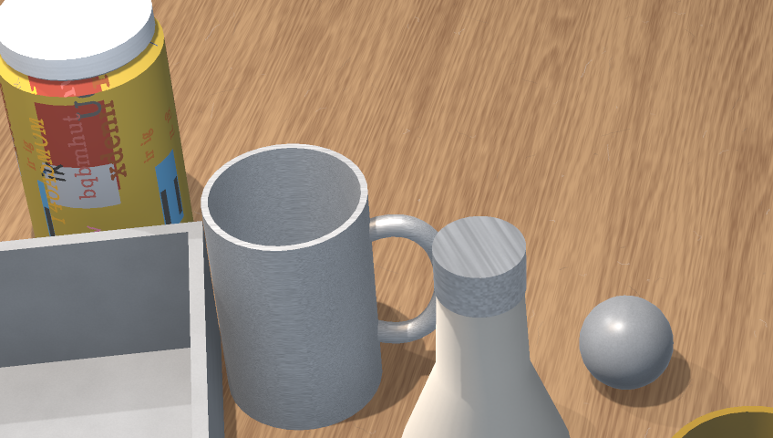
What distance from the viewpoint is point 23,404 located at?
88.3 centimetres

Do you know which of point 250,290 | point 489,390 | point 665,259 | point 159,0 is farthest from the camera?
point 159,0

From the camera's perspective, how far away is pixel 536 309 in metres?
0.92

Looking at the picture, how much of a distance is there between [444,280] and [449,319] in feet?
0.06

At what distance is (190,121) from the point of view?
1.05m

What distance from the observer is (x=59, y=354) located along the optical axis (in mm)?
901

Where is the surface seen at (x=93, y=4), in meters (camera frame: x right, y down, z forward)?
(-0.134, -0.098, 0.864)

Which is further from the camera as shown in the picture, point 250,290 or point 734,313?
point 734,313

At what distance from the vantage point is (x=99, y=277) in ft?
2.86

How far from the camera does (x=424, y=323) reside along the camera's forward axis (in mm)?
864

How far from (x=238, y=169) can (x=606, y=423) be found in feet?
0.66

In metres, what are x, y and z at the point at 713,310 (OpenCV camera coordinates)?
(0.157, 0.044, 0.909)

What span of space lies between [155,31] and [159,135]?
48mm

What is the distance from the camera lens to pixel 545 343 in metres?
0.90

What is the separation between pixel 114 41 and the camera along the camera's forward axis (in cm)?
84.1

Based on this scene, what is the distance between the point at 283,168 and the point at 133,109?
2.92 inches

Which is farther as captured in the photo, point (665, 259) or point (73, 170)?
point (665, 259)
